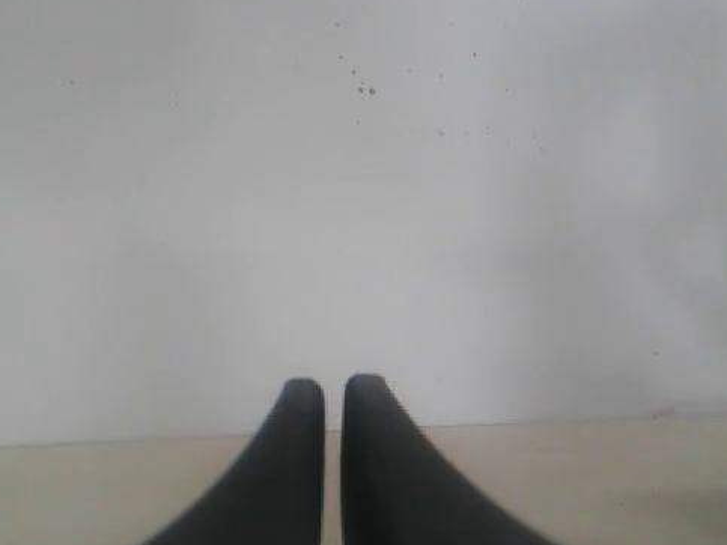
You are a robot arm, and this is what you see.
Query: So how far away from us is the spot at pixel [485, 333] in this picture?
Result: about 73.7 cm
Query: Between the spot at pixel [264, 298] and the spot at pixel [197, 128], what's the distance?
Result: about 17.2 cm
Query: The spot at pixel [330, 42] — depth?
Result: about 67.5 cm
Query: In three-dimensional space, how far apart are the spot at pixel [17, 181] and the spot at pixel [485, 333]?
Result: about 46.6 cm
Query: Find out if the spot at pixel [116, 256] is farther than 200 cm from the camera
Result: no
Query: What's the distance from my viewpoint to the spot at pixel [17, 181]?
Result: about 67.4 cm
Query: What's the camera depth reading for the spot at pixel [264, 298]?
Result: about 71.3 cm
